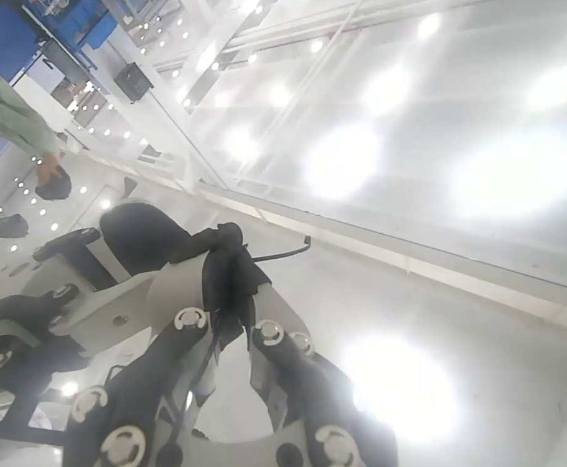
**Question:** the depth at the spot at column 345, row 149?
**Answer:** 4.65 m

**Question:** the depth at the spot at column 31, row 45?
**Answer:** 4.31 m

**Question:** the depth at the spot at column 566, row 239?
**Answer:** 3.35 m

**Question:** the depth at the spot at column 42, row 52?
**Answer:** 4.46 m

